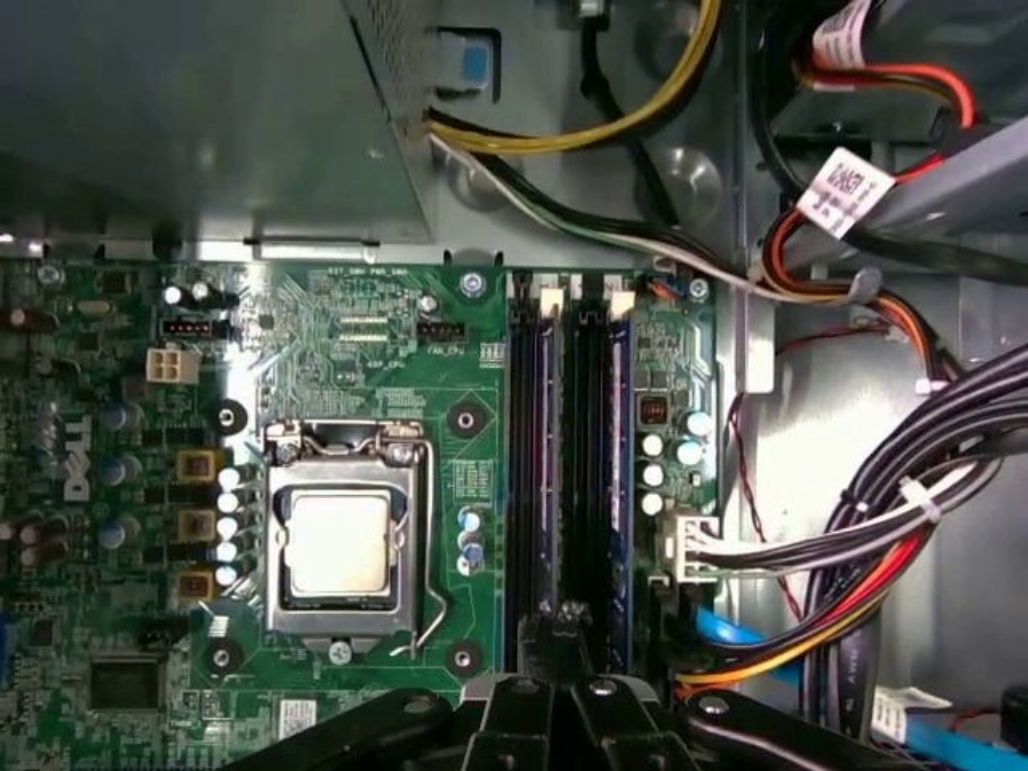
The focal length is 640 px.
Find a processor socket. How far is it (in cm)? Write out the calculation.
Location: (341, 542)
Edge pixels: (338, 490), (338, 596)
Size in pixels = 596 - 490 = 106 px
Physical size ≈ 3.3 cm
Depth = focal length × physical size / size in pixels = 640 × 3.3 / 106 = 19.9 cm
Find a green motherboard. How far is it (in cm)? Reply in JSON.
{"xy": [371, 346], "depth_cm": 20.2}
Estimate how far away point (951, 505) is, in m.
0.148
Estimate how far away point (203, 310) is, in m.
0.199
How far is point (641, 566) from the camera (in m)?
0.198
